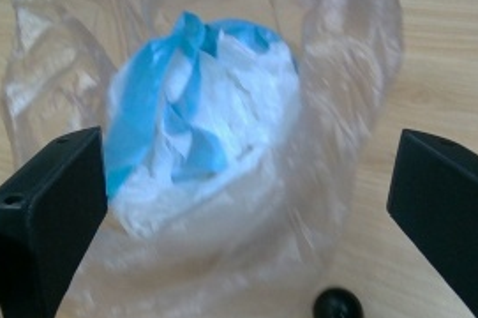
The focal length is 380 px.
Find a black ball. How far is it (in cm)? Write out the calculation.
Location: (337, 310)
Opposite edges: (314, 305), (362, 317)
Apparent size = √((362 − 314)² + (317 − 305)²) = 49 px
Actual size ≈ 2.3 cm
Depth = focal length × actual size ÷ apparent size = 380 × 2.3 ÷ 49 = 17.8 cm
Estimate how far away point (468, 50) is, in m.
0.294
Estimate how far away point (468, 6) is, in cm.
32.3
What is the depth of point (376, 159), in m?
0.255
